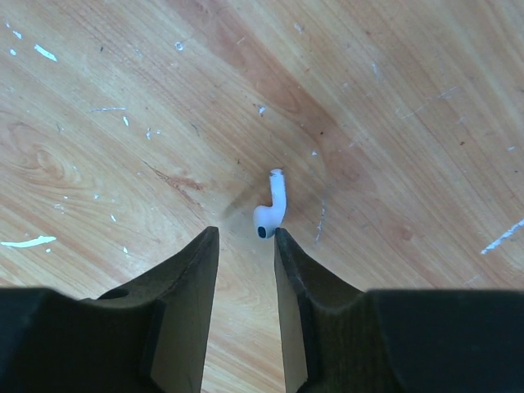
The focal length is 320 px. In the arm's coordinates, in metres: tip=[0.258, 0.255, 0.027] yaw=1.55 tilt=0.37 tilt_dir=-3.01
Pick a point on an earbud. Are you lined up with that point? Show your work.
Earbud: at (278, 203)
Going straight down, the gripper lands at: (248, 221)
Error right in the image ≈ 0.015 m
Error up in the image ≈ 0.011 m
Image right, in the arm's axes = (cos(yaw), sin(yaw)) = (cos(1.55), sin(1.55)) = (0.021, 1.000)
Image up, in the arm's axes = (-sin(yaw), cos(yaw)) = (-1.000, 0.021)
Move = error right × image right + error up × image up = 0.015 × (0.021, 1.000) + 0.011 × (-1.000, 0.021) = (-0.011, 0.015) m
Target = tip + move = (0.258, 0.255) + (-0.011, 0.015) = (0.247, 0.270) m
Length of the move = √((-0.011)² + 0.015²) = 0.019 m
Lined up (within 0.02 m)? 0.019 < 0.02, so yes
